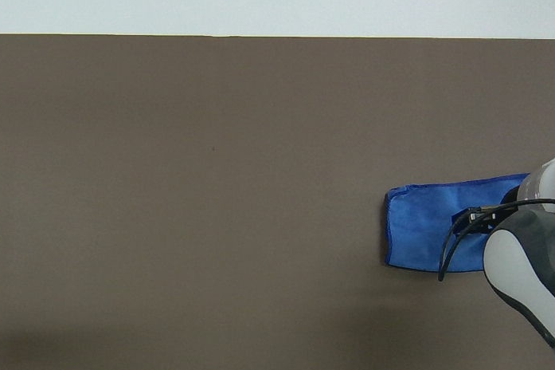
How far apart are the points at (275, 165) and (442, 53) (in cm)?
33.3
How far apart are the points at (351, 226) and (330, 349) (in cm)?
19.6
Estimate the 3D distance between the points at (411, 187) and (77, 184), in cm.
52.4
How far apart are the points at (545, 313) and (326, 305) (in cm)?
35.8
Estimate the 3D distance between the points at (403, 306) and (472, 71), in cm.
40.2
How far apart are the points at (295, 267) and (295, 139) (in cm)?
20.9
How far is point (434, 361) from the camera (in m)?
0.841
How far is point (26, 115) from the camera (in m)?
0.885
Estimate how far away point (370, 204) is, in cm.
86.6
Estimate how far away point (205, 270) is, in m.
0.853
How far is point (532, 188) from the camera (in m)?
0.648
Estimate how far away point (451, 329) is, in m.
0.844
